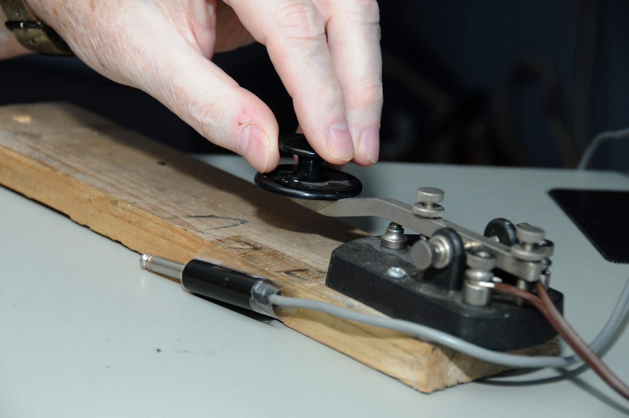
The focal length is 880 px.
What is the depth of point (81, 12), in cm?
40.0
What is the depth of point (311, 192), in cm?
32.7
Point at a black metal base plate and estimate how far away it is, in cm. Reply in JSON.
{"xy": [433, 299], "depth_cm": 27.8}
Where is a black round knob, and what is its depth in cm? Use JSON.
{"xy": [307, 175], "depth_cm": 34.2}
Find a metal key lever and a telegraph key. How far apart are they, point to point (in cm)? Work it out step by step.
Metal key lever: pixel (424, 228), depth ≈ 30.2 cm
Telegraph key: pixel (426, 257), depth ≈ 28.1 cm
Difference in the image plane ≈ 0.9 cm
Depth difference = 30.2 - 28.1 = 2.1 cm
Straight-line distance = sqrt(difference in the image plane^2 + depth difference^2) = sqrt(0.9^2 + 2.1^2) = 2.3 cm
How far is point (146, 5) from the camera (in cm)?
38.4
